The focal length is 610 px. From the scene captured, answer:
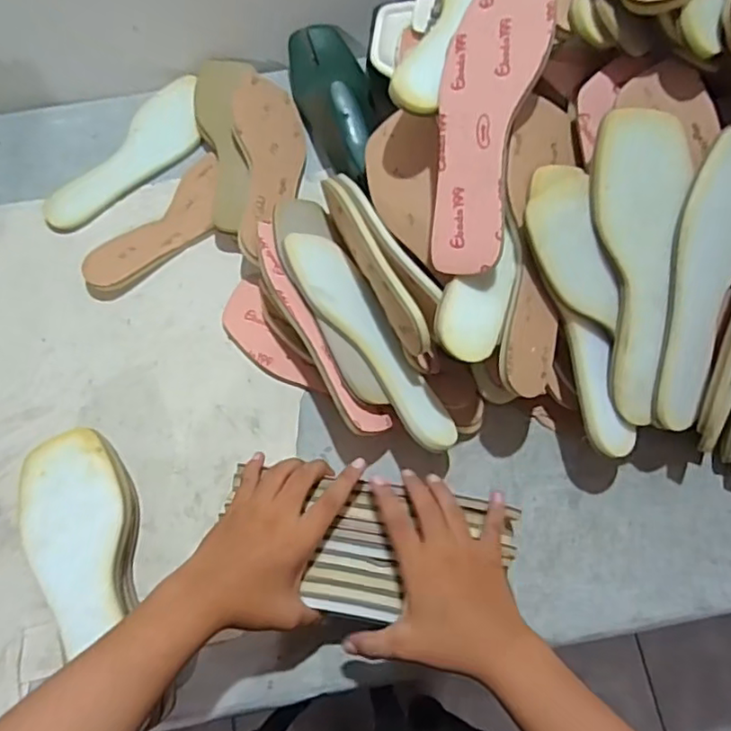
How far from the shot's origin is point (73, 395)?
1.962 feet

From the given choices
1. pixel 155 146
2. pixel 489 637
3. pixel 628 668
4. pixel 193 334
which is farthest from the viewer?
pixel 628 668

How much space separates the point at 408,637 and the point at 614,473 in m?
0.262

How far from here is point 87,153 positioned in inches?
28.70

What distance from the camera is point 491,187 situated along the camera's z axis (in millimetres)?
461

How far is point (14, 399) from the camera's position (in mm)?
599

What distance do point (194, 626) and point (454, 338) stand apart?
26.9 centimetres

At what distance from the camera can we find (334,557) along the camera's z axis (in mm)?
474

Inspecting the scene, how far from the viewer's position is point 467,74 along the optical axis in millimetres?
480

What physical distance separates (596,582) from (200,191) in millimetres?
556

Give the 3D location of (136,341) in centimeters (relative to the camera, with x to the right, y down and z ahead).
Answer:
(-23.2, -2.4, 61.8)

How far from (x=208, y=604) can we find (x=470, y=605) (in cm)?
17.9

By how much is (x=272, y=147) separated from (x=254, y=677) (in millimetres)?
515

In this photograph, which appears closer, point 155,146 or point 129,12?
point 129,12

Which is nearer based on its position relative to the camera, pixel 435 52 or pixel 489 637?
pixel 489 637

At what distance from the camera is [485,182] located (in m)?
0.464

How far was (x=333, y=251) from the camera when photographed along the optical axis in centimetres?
58.9

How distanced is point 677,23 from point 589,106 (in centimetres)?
7.7

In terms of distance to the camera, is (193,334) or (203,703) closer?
(203,703)

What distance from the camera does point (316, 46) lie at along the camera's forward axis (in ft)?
2.297

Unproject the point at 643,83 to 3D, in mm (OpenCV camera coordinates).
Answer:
(214, -216, 474)

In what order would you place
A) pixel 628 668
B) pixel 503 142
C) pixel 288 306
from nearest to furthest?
pixel 503 142, pixel 288 306, pixel 628 668

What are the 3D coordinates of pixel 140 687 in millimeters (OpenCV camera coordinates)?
(-131, 187, 347)
